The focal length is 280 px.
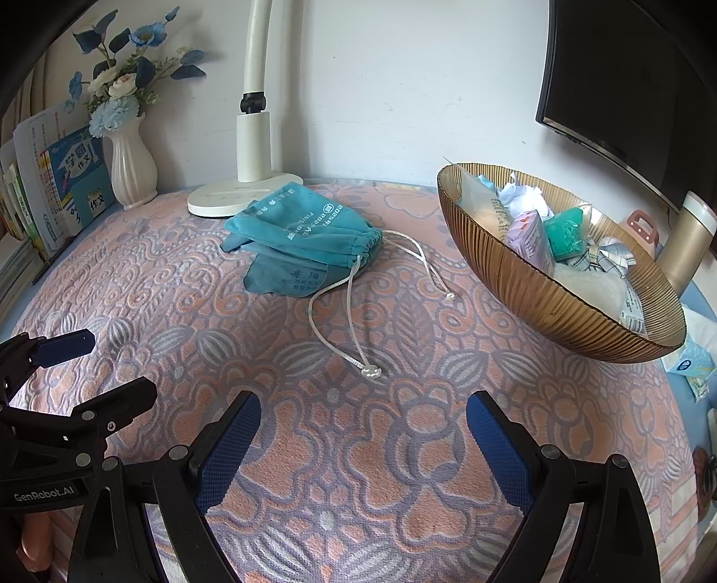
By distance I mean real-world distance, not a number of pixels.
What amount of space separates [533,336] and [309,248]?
7.05 inches

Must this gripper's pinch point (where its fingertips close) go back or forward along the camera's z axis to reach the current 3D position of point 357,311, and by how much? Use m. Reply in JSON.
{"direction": "forward", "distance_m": 0.057}

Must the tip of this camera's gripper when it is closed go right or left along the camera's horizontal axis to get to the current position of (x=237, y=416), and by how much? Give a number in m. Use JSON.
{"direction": "left", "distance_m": 0.045}

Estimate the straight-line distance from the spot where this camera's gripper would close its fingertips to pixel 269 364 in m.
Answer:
0.060

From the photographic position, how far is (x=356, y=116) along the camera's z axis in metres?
0.324

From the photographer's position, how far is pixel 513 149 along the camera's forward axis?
0.330 m

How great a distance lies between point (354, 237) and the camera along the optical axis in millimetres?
196

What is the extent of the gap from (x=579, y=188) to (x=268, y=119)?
528 millimetres

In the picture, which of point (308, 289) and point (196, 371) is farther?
point (308, 289)

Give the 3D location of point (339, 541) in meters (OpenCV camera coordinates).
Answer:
(-0.009, 0.097, 0.091)

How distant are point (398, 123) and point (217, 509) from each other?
45.8 centimetres

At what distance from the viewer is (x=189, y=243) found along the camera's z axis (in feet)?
0.786

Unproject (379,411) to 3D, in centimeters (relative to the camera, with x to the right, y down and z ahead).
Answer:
(0.9, 4.9, 13.8)

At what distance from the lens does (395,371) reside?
155 millimetres

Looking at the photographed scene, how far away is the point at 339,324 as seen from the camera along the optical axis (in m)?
0.177

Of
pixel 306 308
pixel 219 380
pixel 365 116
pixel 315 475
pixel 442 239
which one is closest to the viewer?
pixel 315 475

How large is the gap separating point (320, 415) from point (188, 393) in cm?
7.9

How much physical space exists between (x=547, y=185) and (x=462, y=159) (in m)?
0.152

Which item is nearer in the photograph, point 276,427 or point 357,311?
point 276,427

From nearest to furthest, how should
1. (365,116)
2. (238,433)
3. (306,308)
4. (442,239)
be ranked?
(238,433) → (306,308) → (442,239) → (365,116)

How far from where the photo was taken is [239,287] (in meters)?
0.196

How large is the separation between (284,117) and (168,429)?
0.417 m

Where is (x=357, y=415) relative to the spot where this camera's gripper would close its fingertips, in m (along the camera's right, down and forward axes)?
(-0.003, 0.014, 0.006)

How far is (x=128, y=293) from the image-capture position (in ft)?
0.604

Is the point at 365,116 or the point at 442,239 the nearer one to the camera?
the point at 442,239

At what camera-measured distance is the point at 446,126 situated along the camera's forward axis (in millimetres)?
324

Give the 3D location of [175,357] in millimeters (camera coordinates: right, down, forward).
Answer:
(-121, 26, 149)
